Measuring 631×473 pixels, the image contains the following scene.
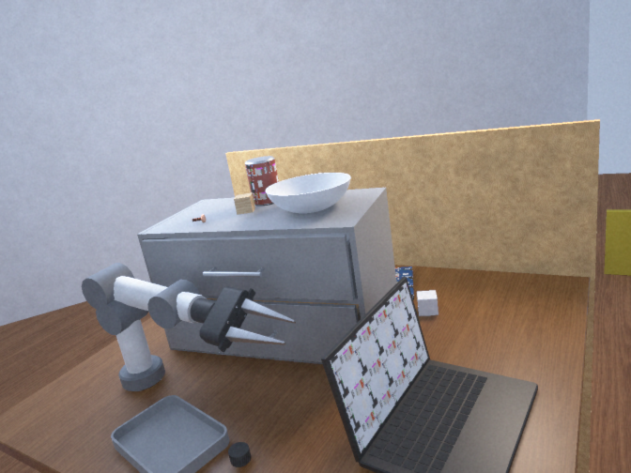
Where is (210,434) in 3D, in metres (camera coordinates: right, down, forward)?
(-0.194, 0.368, 0.876)

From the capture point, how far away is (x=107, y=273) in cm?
100.1

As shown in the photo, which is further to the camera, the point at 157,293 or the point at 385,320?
the point at 157,293

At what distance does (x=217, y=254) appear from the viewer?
102.5 centimetres

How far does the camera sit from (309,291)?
0.976 m

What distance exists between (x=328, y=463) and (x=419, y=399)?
0.679 ft

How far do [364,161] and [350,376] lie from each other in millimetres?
816

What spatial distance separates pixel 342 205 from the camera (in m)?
1.063

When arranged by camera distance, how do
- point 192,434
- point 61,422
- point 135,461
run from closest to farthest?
point 135,461 → point 192,434 → point 61,422

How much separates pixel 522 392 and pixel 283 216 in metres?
0.571

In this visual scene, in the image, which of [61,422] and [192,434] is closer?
[192,434]

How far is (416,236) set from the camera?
1450 millimetres

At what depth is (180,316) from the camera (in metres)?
0.955

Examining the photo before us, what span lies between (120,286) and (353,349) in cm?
52.4

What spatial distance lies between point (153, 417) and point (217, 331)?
0.822 ft

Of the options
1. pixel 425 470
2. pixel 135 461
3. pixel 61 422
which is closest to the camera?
pixel 425 470

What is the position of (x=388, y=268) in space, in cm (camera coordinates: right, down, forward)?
(17.2, 7.7, 114.9)

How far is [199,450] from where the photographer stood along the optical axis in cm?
84.1

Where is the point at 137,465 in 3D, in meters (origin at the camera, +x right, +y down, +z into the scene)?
(-0.307, 0.396, 0.810)

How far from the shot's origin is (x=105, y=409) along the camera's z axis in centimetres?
99.9

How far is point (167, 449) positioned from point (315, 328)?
36.4cm

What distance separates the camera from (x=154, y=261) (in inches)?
43.18
